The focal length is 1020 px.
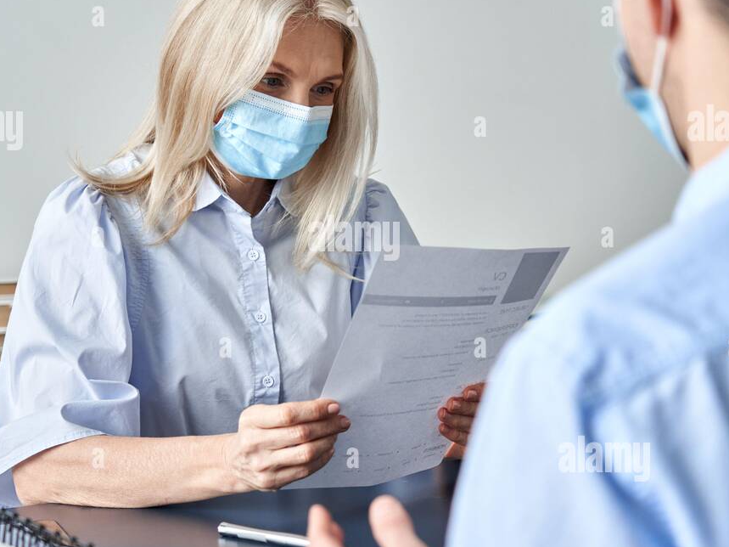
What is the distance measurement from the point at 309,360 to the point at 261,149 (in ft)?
1.10

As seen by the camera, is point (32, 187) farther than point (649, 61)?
Yes

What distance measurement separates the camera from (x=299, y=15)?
150 centimetres

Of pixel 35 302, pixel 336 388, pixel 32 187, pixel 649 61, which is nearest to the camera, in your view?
pixel 649 61

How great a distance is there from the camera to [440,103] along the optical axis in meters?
3.06

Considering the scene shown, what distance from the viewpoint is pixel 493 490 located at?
47cm

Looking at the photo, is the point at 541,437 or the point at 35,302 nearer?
the point at 541,437

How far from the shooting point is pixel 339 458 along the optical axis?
126cm

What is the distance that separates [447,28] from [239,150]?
167 centimetres

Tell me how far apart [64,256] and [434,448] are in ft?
1.86

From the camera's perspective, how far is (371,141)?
5.60 feet

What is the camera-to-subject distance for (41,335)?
4.41 feet

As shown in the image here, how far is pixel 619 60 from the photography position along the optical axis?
0.68 m

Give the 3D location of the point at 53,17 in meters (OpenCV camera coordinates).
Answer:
(-0.78, -0.64, 2.56)

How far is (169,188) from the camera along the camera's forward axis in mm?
1537

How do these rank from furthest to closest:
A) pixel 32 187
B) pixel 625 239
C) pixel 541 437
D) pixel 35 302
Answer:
pixel 625 239
pixel 32 187
pixel 35 302
pixel 541 437

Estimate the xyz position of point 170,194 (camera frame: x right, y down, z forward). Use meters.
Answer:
(-0.29, -0.12, 1.54)

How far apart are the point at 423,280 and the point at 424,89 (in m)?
2.00

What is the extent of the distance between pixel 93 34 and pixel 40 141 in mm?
306

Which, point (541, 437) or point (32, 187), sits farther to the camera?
point (32, 187)

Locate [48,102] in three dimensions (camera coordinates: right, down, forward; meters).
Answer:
(-0.79, -0.43, 2.56)

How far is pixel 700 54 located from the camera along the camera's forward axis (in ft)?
1.80

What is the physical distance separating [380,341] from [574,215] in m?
2.29
